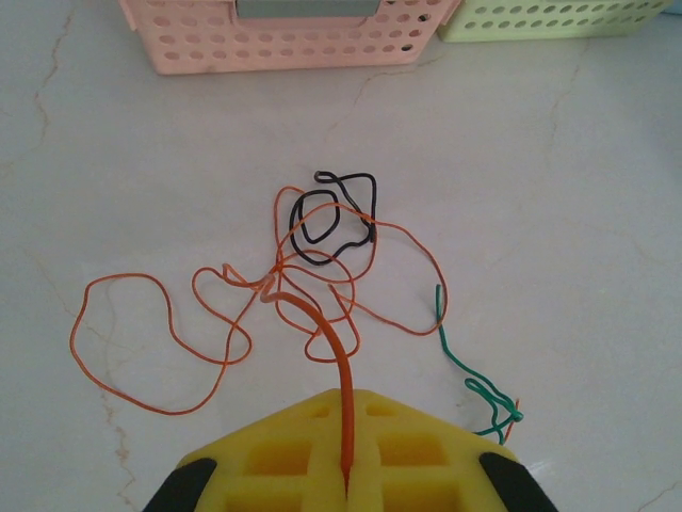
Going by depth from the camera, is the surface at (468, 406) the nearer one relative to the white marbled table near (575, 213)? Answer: yes
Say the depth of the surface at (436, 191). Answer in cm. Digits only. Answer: 30.5
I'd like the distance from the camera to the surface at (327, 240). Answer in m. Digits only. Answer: 0.282
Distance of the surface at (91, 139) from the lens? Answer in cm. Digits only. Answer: 26.8
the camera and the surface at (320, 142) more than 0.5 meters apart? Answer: no
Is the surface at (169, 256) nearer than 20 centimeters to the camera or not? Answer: no
